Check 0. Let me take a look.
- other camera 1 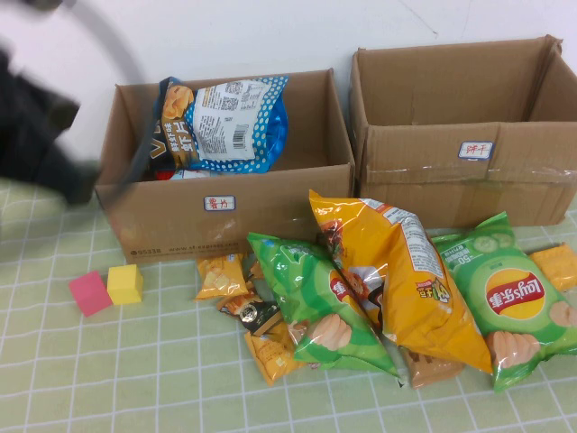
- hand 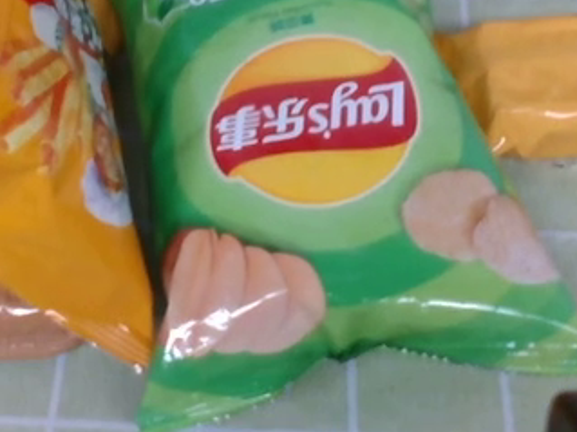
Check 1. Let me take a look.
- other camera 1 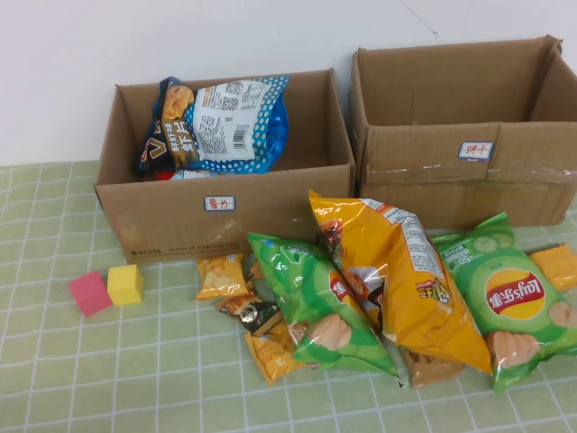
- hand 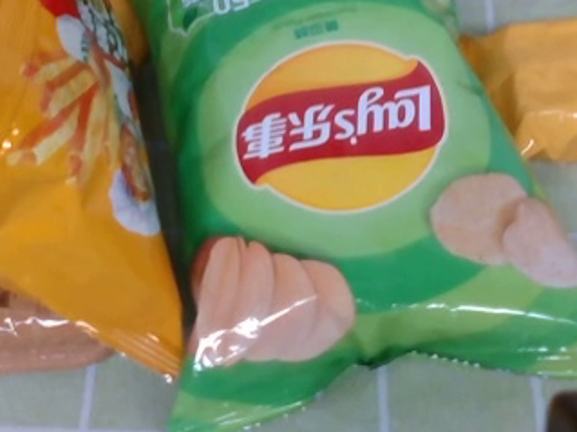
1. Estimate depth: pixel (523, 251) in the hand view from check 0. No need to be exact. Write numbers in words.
Thirteen inches.
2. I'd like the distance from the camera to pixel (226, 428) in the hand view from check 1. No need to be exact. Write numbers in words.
Thirteen inches.
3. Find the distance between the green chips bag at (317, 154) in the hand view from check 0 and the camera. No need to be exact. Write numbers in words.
Fourteen inches.
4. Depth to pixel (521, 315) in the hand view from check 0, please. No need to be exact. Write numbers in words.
Thirteen inches.
